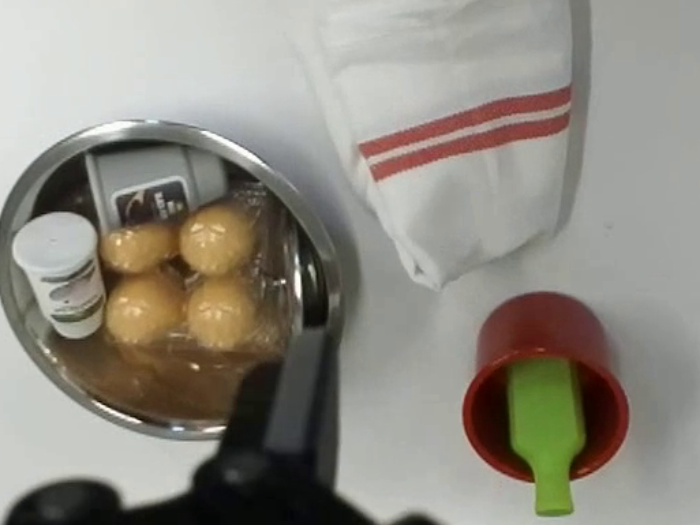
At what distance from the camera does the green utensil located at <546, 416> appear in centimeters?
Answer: 53.6
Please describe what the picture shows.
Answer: A dark gripper reaches over a white surface holding a metal bowl of packaged items, a white cloth with red stripes, and a red cup with a green utensil in it.
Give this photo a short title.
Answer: Robot gripper above kitchen items
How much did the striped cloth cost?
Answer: Can't tell from the photo.
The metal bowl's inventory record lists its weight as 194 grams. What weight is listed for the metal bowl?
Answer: The metal bowl's listed weight is 194 grams.
